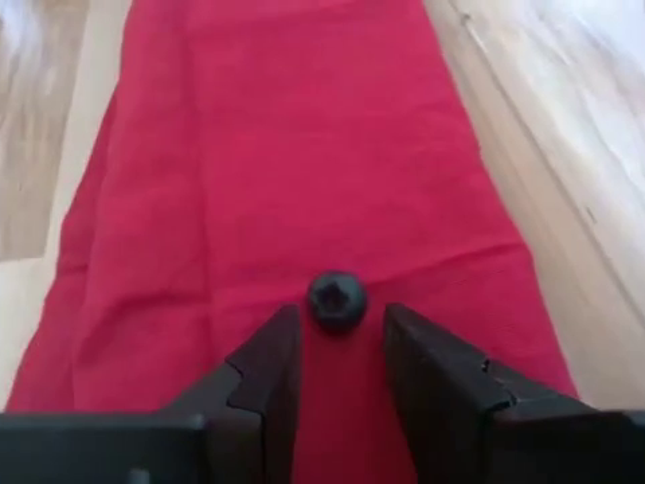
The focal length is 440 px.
distance camera to the spot at 544,281	12.5 cm
depth to the spot at 550,71	17.2 cm
distance camera to the spot at 445,365	7.2 cm
the spot at 4,386 distance to camera	10.8 cm
lens-to-spot at 221,39 distance	16.9 cm
